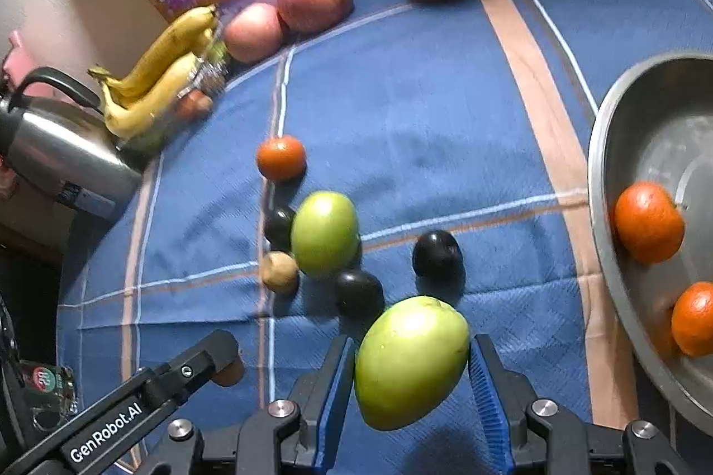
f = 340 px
the green fruit located at (414, 352) span across (metres): 0.03
the blue cloth located at (404, 105) or the green fruit located at (414, 352) in front: green fruit
distance the blue cloth located at (404, 105) to the green fruit located at (414, 352) (metres): 0.18
